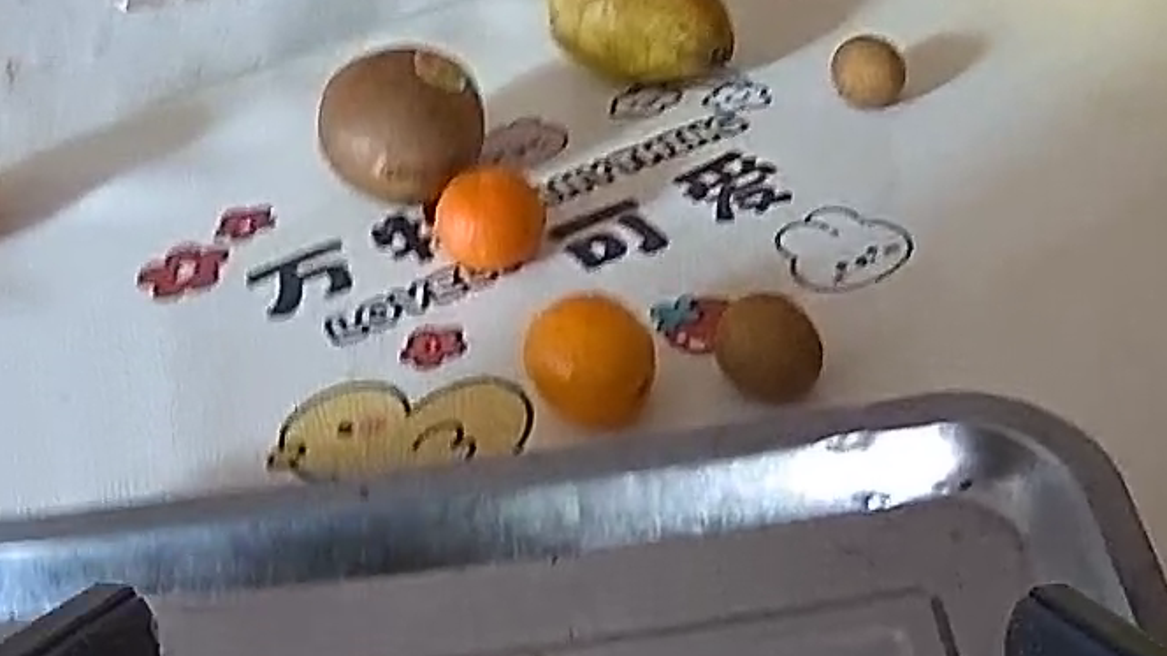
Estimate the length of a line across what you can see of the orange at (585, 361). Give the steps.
True size ≈ 3.4 cm
Edge pixels: (524, 361), (654, 361)
Apparent size = 654 − 524 = 130 px
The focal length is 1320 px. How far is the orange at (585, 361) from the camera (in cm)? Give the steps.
Distance from the camera = focal length × true size / apparent size = 1320 × 3.4 / 130 = 34.5 cm
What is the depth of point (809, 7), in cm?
53.7
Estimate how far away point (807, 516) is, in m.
0.29
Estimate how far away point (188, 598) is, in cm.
29.9
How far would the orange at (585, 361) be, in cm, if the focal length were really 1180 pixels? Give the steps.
Distance from the camera = focal length × true size / apparent size = 1180 × 3.4 / 130 = 30.9 cm
